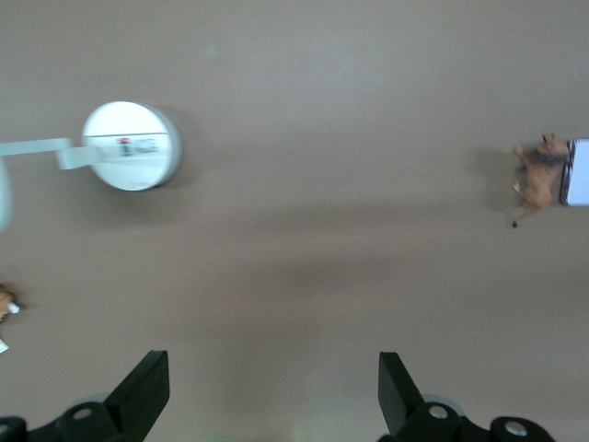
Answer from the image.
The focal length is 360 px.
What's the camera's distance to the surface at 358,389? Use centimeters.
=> 59.0 cm.
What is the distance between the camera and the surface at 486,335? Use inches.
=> 21.7 in.
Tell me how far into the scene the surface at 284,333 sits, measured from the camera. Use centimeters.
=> 57.1 cm.
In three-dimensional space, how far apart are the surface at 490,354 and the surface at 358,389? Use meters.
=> 0.218 m.
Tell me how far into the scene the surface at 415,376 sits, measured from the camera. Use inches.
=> 22.7 in.
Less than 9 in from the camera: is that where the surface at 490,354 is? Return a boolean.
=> False
